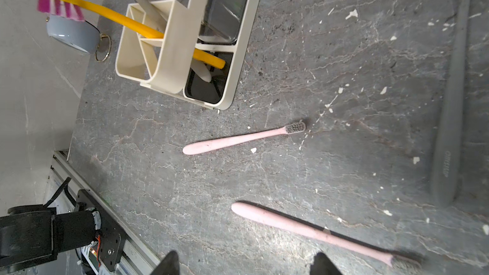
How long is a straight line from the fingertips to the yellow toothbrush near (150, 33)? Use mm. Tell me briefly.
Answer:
Estimated at 197 millimeters.
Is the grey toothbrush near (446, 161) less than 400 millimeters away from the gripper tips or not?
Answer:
Yes.
